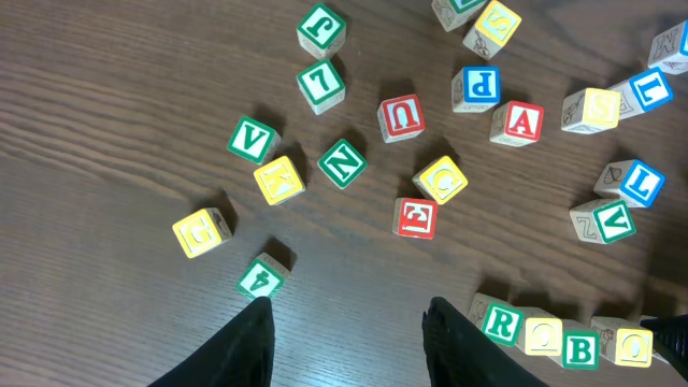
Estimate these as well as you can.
EE-frame vertical error the red-edged block at pixel (x=400, y=112)	0.8cm up.
TCP lateral offset to the cube at pixel (x=631, y=182)	23.4cm right.
the wooden block at pixel (x=201, y=230) observed depth	27.2cm.
L/R of the wooden block at pixel (x=201, y=230) w.r.t. gripper	Left.
gripper advance to level with the red-edged block at pixel (x=400, y=112)	21.0cm.
the red-edged block at pixel (x=400, y=112) lateral offset from the fingertips	4.3cm right.
the cube at pixel (x=631, y=182) forward separation from fingertips along the gripper's pointing direction	18.9cm.
